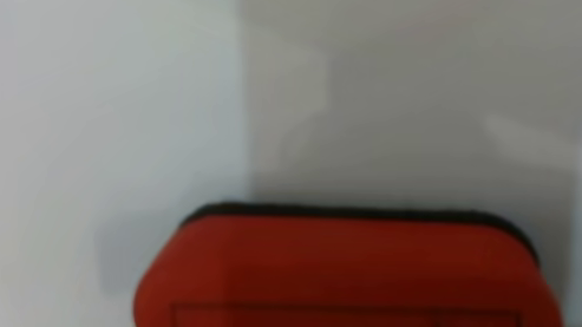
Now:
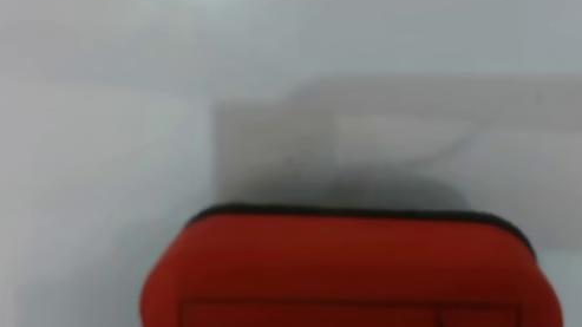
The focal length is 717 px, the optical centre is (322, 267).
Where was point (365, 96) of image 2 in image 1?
out of view
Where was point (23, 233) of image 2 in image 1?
out of view
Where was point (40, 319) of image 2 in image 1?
out of view
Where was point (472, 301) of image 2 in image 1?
moved
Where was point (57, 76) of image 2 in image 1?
out of view
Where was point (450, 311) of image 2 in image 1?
moved
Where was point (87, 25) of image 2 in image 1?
out of view
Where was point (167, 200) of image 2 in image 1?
out of view
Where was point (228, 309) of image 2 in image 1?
moved
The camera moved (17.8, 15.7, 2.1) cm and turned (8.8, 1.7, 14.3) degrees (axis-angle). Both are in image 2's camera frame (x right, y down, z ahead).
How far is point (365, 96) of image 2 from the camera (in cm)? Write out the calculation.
In image 1: out of view, so can't triangulate
Depth ≈ 13.7 cm
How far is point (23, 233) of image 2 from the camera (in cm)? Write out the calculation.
In image 1: out of view, so can't triangulate
Depth ≈ 13.7 cm
